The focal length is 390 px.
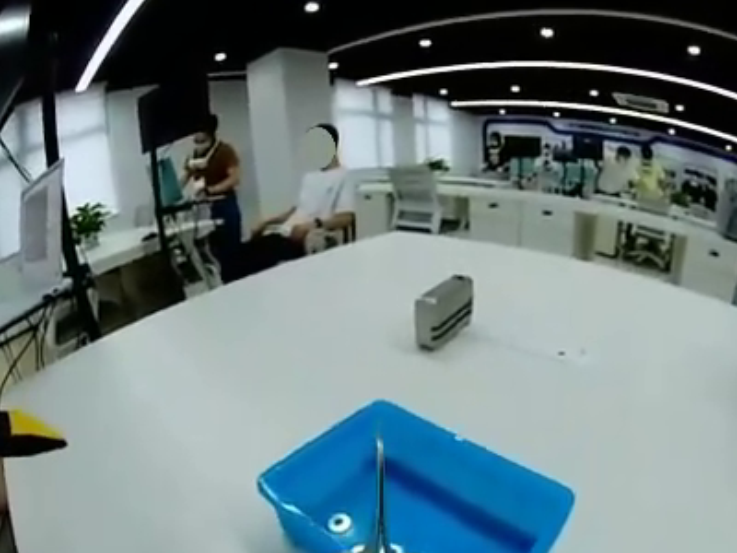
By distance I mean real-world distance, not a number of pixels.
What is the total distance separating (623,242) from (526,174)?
1603mm

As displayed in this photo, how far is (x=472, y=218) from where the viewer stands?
2717 millimetres

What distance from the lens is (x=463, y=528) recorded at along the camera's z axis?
21.9 cm

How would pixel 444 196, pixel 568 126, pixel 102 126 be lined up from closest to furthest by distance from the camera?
pixel 444 196, pixel 102 126, pixel 568 126

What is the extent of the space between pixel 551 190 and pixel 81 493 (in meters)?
5.833

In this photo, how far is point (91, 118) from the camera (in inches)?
127.23

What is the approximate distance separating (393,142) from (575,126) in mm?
2939

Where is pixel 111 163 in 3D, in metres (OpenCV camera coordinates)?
(-2.773, -1.424, 3.518)

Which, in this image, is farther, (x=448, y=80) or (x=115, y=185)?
(x=448, y=80)

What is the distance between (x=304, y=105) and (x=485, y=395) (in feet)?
12.980

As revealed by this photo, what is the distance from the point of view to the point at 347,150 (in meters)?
5.455

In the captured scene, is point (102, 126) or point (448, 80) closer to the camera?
point (102, 126)

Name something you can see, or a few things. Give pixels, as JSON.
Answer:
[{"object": "tweezers", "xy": [378, 494]}]

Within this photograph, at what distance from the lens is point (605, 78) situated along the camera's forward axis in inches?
154.65

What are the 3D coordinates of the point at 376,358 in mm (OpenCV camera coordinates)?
(10, 99, 465)

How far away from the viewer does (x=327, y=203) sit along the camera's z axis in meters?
2.258

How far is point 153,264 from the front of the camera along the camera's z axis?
2.182 meters

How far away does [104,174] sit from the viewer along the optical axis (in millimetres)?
3476
